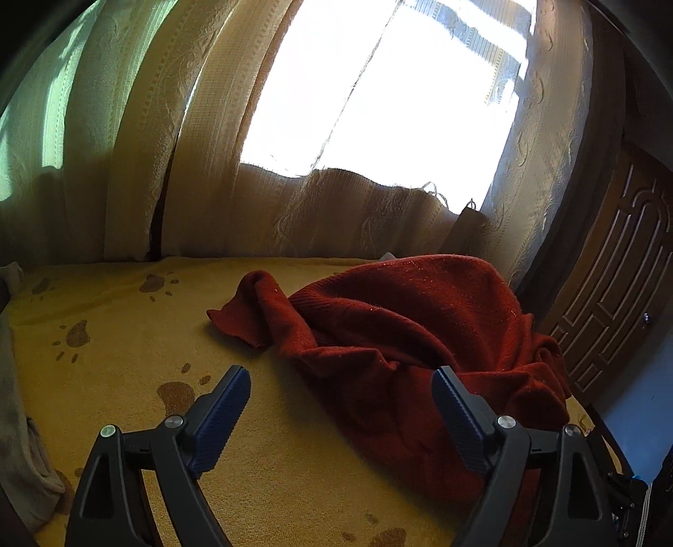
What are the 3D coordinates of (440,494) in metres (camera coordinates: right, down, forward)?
(0.085, 0.168, 0.159)

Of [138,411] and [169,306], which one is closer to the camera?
[138,411]

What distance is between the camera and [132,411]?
156mm

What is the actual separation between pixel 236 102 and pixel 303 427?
0.366 meters

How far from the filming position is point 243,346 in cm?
26.2

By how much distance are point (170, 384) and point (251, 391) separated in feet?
0.265

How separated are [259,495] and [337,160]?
16.89 inches

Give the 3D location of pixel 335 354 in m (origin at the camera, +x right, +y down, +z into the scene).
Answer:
(-0.003, 0.045, 0.195)

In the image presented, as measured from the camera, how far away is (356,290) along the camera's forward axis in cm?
27.2

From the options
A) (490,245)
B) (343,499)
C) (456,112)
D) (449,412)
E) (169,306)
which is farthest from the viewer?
(490,245)

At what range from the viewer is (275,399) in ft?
0.729

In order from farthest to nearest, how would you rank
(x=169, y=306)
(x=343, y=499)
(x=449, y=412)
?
(x=169, y=306) > (x=343, y=499) > (x=449, y=412)

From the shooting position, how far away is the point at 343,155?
0.366 m

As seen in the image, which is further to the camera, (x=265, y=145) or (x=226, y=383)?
(x=265, y=145)

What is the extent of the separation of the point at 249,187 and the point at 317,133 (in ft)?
0.415

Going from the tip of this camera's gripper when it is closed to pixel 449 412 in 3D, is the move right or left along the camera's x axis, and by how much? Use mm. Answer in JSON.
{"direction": "right", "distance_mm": 41}

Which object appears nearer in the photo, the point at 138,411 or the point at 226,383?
the point at 226,383

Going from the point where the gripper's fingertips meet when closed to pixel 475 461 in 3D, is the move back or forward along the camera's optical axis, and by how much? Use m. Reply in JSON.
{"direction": "back", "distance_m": 0.072}

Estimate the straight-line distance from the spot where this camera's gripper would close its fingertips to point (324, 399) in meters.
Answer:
0.125

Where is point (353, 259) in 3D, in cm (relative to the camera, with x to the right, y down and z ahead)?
(2.6, -7.0, 49.9)

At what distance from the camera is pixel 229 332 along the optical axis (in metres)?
0.264

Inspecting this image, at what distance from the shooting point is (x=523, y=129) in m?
0.404

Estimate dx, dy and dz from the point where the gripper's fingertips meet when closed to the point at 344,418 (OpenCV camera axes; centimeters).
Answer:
(0.4, 8.0, 9.3)

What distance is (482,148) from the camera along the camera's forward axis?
1.458 ft

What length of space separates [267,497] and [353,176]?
1.441ft

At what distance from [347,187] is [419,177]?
0.159 metres

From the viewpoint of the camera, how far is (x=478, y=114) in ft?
1.227
